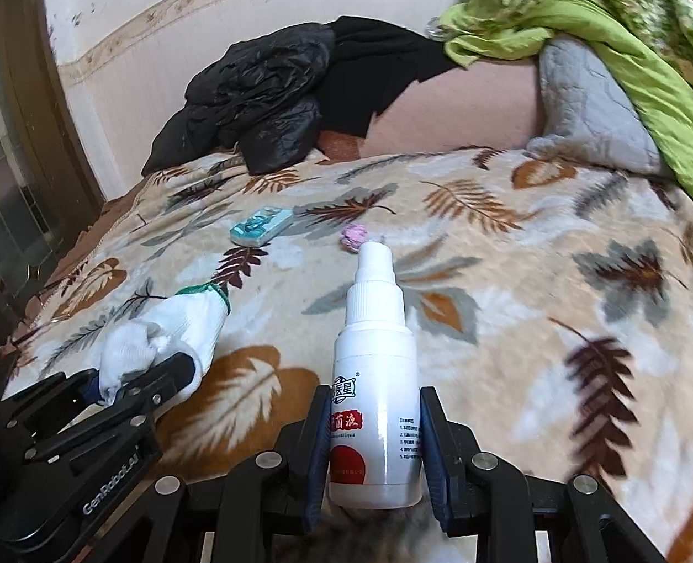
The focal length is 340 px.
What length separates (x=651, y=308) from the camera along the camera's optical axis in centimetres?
21.5

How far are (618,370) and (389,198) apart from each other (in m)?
0.348

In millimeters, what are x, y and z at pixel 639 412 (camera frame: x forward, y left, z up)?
(153, -199, -85)

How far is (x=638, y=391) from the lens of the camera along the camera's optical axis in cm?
16.5

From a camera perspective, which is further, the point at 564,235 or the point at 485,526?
the point at 564,235

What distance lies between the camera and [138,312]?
0.340 metres

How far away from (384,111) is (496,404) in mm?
591

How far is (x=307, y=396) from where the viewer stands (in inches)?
9.10

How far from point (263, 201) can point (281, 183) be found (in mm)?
64

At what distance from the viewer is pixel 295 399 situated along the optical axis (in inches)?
9.04

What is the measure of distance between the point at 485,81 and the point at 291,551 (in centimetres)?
76.6

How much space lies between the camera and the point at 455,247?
13.17 inches

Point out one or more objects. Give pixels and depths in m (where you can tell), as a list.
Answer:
- teal packet [261,225]: 0.413 m
- pink scrap [354,236]
- glove [169,330]: 0.177 m
- blanket [572,286]: 0.262 m
- white spray bottle [376,368]: 0.102 m

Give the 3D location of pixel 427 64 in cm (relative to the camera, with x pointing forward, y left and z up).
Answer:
(58.1, -15.4, 45.0)

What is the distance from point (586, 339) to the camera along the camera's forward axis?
0.215m

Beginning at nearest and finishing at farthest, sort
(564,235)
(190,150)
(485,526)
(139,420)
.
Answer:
(485,526) → (139,420) → (564,235) → (190,150)

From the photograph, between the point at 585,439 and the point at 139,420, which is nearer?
the point at 139,420

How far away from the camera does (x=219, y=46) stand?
0.770 m
